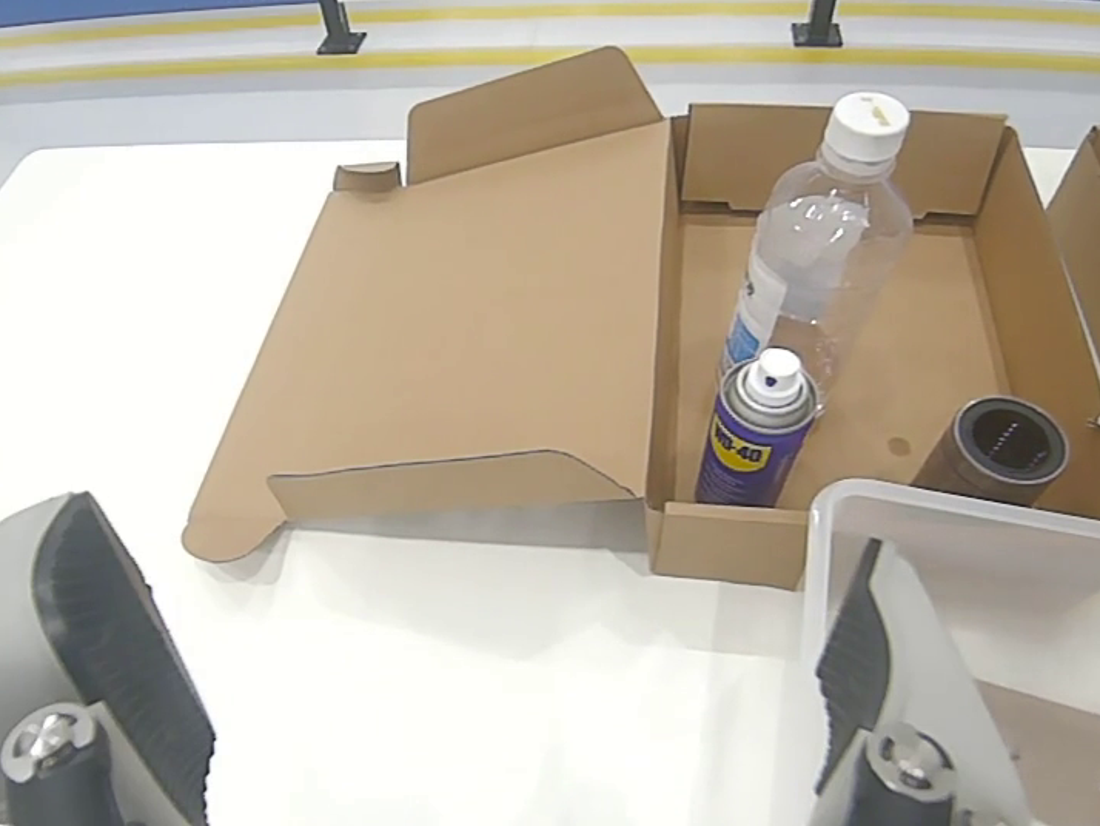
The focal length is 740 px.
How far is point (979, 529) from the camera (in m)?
0.288
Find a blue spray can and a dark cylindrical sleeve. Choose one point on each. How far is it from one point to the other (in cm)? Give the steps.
Blue spray can: at (760, 427), depth ≈ 32.0 cm
Dark cylindrical sleeve: at (1003, 447), depth ≈ 34.7 cm
Gap across the image ≈ 12.9 cm
Depth gap = 34.7 - 32.0 = 2.7 cm
Distance = sqrt(gap across the image^2 + depth gap^2) = sqrt(12.9^2 + 2.7^2) = 13.2 cm
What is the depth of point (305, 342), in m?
0.495
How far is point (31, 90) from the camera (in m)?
2.435
